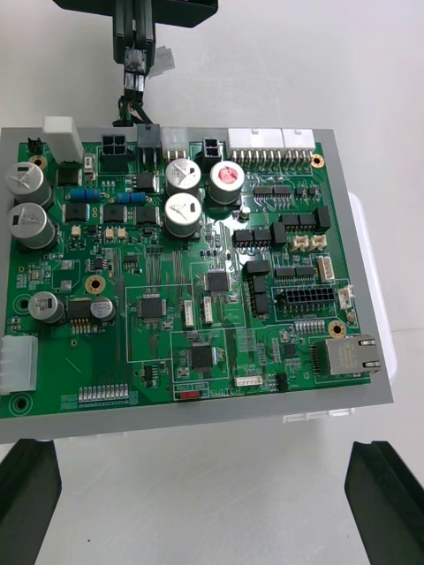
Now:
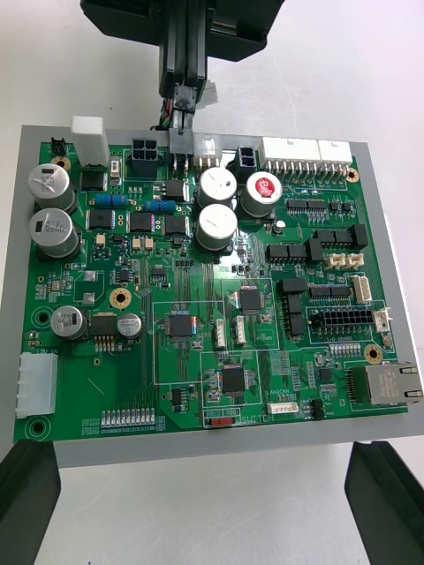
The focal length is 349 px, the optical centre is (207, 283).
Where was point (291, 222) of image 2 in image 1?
[257, 207]
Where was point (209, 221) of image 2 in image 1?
[174, 208]
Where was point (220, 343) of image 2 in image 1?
[189, 323]
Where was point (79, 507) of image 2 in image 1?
[77, 488]
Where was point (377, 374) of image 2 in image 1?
[337, 347]
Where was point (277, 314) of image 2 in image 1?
[244, 295]
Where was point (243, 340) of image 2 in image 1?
[210, 319]
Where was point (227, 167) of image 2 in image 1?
[195, 158]
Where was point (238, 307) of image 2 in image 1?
[206, 289]
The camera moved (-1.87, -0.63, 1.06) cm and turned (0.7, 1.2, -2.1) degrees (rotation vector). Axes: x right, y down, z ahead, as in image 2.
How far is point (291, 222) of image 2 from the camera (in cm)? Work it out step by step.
Same point in image 1: (257, 207)
Lens distortion: small
Without the rotation = (257, 207) rotated by (-0.7, -1.2, 2.1) degrees = (252, 213)
Disparity in x = 252 − 291 = -39 px
Pixels from centre = 252 − 207 = 45 px
Depth = (focal length × move right − pixels from centre × move ahead) ÷ disparity = (349 × (-1.87) − 45 × 1.06) ÷ (-39) = (-652.63 − 47.7) ÷ (-39) = -700.33 ÷ (-39) = 18.0 cm
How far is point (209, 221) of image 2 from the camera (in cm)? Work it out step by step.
Same point in image 1: (174, 208)
Lens distortion: small
Without the rotation = (174, 208) rotated by (-0.7, -1.2, 2.1) degrees = (169, 211)
Disparity in x = 169 − 209 = -40 px
Pixels from centre = 169 − 207 = -38 px
Depth = (focal length × move right − pixels from centre × move ahead) ÷ disparity = (349 × (-1.87) − (-38) × 1.06) ÷ (-40) = (-652.63 − (-40.28)) ÷ (-40) = -612.35 ÷ (-40) = 15.3 cm
